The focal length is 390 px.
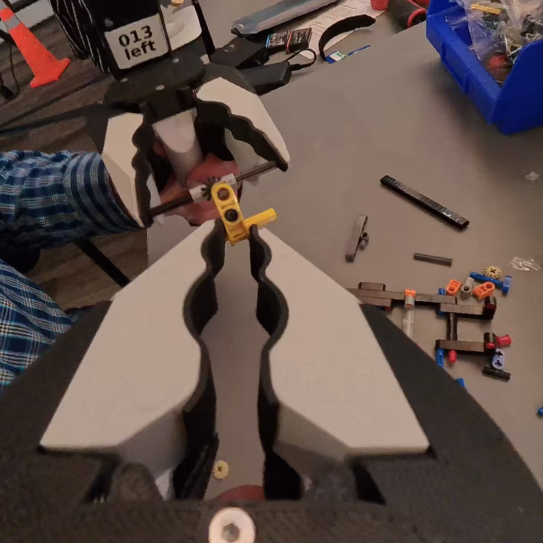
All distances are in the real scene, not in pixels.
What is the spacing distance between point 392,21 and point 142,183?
635 millimetres

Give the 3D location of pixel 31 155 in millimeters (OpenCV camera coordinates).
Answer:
(-262, -127, 399)

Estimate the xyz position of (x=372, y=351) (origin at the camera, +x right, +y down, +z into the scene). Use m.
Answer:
(0.021, 0.017, 0.084)

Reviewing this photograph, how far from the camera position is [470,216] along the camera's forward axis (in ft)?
1.250

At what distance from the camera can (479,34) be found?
0.447m

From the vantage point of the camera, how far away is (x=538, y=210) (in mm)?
365

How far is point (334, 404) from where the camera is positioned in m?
0.072

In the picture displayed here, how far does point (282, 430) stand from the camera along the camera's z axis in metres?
0.073

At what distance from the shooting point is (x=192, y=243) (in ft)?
0.376

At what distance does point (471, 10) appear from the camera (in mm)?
444

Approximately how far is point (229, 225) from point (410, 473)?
3.93 inches

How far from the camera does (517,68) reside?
13.80 inches

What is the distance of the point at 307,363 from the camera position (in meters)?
0.080

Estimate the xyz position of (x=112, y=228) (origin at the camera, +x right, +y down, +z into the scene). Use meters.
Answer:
(-0.159, -0.043, 0.371)
